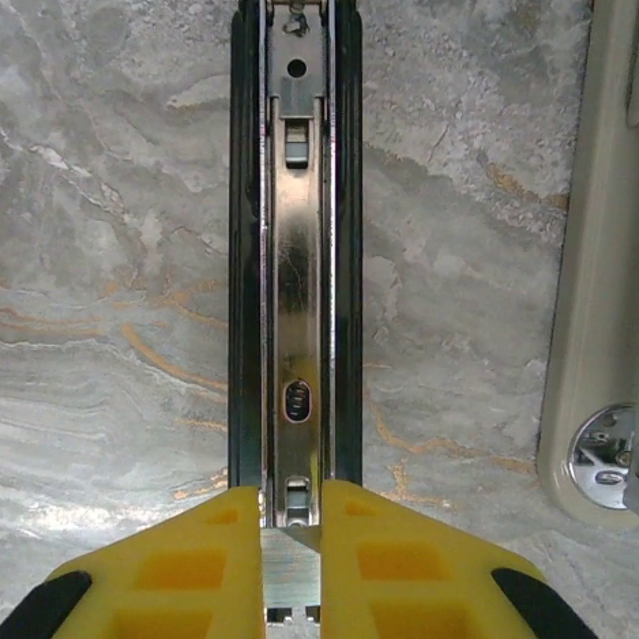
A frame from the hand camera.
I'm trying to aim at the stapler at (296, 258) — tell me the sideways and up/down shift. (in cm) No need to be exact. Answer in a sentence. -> Aiming the tool tip at the stapler at (296, 258) without moving forward requires 0 cm to the right and 3 cm up.
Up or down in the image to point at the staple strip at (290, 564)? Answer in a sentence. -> Judging by the wrist camera, the tool tip reaches alignment with the staple strip at (290, 564) by moving down.
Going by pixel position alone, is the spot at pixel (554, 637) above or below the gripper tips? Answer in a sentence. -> In the image, the spot at pixel (554, 637) is below the gripper tips.
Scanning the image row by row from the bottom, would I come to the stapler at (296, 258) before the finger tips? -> No.
